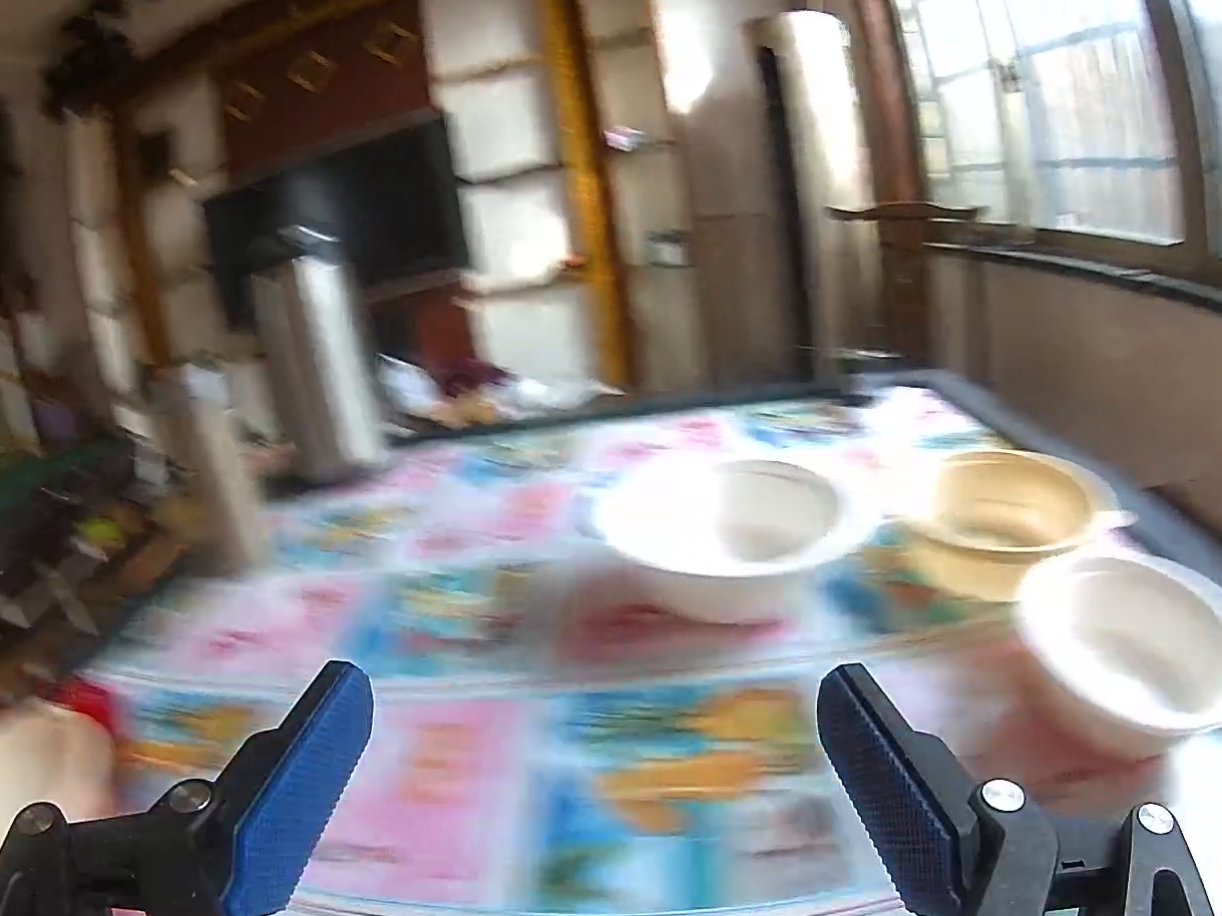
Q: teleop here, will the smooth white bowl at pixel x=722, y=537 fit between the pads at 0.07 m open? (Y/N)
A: N
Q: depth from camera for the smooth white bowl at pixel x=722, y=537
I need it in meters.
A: 0.395 m.
